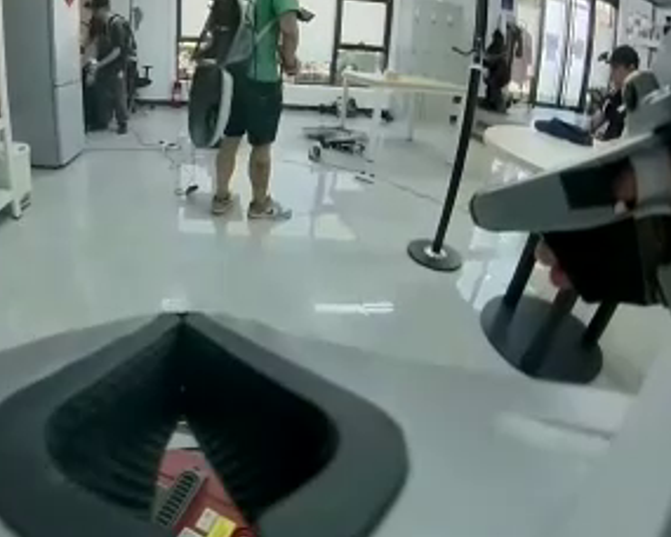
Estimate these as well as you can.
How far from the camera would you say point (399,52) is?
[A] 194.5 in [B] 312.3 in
A
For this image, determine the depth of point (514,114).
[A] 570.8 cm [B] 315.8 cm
A
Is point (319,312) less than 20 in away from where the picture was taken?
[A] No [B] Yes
A
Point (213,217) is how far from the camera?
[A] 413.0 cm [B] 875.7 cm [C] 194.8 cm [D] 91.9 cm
C
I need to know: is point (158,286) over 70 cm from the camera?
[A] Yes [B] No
A
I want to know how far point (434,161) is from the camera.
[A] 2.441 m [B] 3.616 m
B
